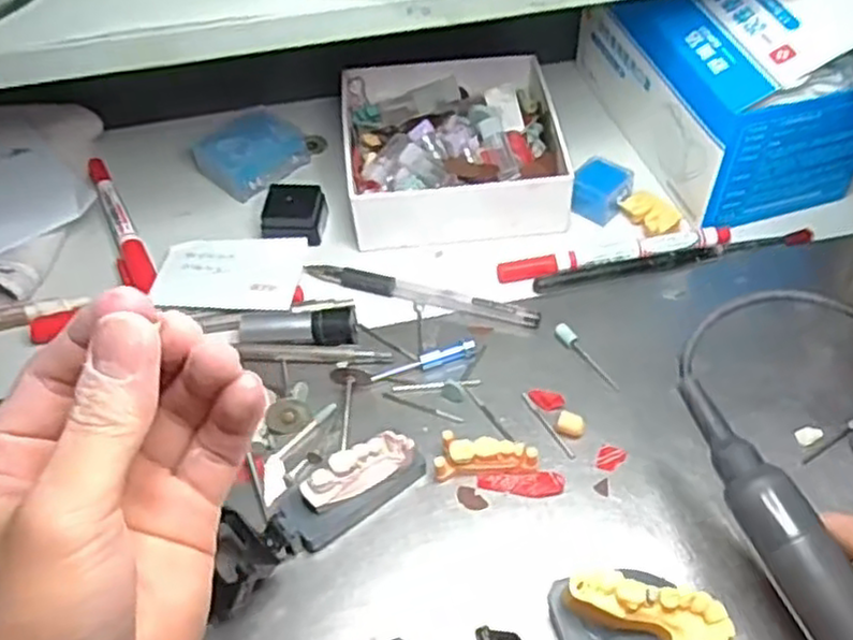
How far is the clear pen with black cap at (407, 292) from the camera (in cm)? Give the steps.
Opposite edges: (304, 268), (541, 321)
True span: about 13.4 cm
Apparent span = sqrt((541 - 304)^2 + (321 - 268)^2) = 243 px
Focal length: about 760 px
Distance from the camera = focal length * true span / apparent span = 760 * 13.4 / 243 = 41.9 cm
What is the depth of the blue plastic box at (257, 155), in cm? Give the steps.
Opposite edges: (208, 179), (295, 125)
True span: about 6.4 cm
Apparent span = sqrt((295 - 208)^2 + (179 - 125)^2) = 102 px
Distance from the camera = focal length * true span / apparent span = 760 * 6.4 / 102 = 47.7 cm
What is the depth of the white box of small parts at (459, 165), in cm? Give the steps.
Opposite edges: (343, 153), (569, 153)
True span: about 13.7 cm
Apparent span = 569 - 343 = 226 px
Distance from the camera = focal length * true span / apparent span = 760 * 13.7 / 226 = 46.1 cm
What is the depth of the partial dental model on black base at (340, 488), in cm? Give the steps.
Opposite edges: (283, 534), (412, 441)
True span: about 7.0 cm
Apparent span = sqrt((412 - 283)^2 + (534 - 441)^2) = 159 px
Distance from the camera = focal length * true span / apparent span = 760 * 7.0 / 159 = 33.5 cm
